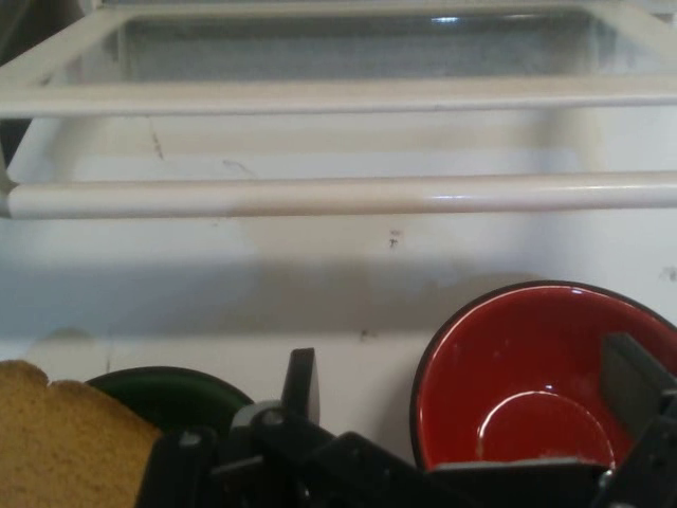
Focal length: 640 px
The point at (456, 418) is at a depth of 13.2in.
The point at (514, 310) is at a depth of 13.2in.
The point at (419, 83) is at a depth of 12.3in.
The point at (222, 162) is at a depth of 18.5in.
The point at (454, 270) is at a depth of 16.4in.
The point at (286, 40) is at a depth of 20.5in.
